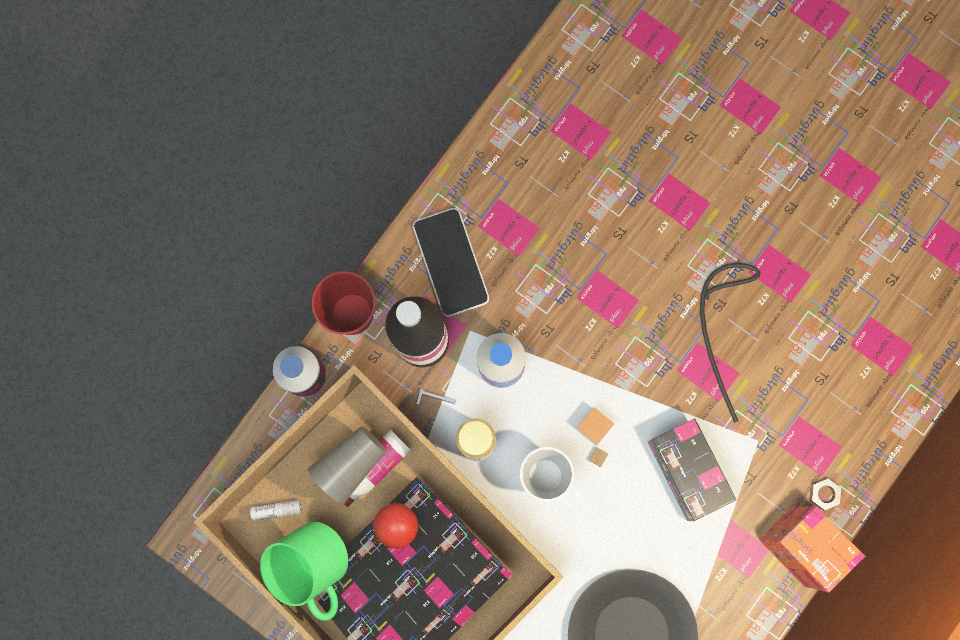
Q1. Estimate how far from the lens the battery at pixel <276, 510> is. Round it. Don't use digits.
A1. two hundred six centimetres

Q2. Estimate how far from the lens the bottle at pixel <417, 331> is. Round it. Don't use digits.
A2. one hundred eighty-seven centimetres

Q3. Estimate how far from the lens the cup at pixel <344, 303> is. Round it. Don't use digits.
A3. two hundred twelve centimetres

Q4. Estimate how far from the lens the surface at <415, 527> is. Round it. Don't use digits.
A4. one hundred ninety-five centimetres

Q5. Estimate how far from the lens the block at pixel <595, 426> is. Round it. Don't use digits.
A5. two hundred five centimetres

